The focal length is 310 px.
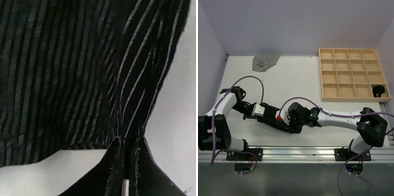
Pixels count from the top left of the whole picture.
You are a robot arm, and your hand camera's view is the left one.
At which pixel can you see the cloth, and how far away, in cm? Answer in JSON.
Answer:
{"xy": [66, 32], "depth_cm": 19.8}

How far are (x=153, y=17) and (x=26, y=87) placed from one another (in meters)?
0.091

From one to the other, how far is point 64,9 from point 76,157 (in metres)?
0.097

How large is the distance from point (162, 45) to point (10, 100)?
0.334 feet

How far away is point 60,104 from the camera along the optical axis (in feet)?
0.673

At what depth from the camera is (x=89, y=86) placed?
0.201 metres

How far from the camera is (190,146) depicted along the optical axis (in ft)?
0.666

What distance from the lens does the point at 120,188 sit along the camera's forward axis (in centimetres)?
8.6

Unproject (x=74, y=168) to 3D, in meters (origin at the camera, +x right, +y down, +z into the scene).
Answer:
(-0.015, 0.048, 0.216)

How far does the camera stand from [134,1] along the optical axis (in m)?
0.175

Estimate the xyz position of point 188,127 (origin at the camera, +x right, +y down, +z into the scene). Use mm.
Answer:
(61, 20, 201)

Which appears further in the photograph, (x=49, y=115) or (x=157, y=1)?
(x=49, y=115)

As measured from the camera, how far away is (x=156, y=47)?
0.175 m

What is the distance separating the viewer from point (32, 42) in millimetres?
199

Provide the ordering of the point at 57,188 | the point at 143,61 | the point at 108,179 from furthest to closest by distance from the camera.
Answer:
the point at 57,188 > the point at 143,61 > the point at 108,179

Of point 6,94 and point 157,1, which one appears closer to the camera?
point 157,1

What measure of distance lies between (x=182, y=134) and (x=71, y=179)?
0.269 ft

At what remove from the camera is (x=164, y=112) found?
0.203 meters
